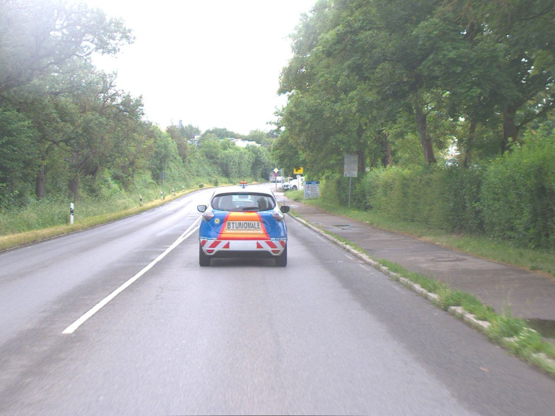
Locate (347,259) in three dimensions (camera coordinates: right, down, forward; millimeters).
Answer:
(1469, 1065, 24967)

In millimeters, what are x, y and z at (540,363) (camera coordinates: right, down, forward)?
(2272, 1331, 10307)

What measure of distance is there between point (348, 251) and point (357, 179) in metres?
43.0

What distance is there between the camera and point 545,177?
81.6ft

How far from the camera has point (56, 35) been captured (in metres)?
41.3

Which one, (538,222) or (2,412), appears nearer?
(2,412)

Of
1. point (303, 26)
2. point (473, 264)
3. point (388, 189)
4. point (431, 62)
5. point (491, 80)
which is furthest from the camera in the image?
point (303, 26)

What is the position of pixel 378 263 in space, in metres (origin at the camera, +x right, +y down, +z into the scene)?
(2.02, 1.10, 23.81)

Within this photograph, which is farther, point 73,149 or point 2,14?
point 73,149

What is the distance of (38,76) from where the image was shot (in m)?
44.6

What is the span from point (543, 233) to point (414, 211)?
1980 cm

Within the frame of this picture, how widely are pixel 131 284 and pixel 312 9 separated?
45350 millimetres

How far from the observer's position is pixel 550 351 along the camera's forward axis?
10.6m

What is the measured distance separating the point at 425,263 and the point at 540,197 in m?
4.35

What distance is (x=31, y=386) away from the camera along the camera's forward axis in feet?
29.3

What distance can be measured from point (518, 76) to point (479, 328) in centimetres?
1960

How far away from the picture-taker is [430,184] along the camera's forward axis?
4206 centimetres

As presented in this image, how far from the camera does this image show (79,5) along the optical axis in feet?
134

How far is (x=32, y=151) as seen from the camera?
51.4 meters

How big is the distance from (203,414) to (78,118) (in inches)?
1967

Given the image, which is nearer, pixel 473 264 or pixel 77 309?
pixel 77 309

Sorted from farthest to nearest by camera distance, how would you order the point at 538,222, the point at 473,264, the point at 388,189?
the point at 388,189, the point at 538,222, the point at 473,264

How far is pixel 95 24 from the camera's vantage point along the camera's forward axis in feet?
135
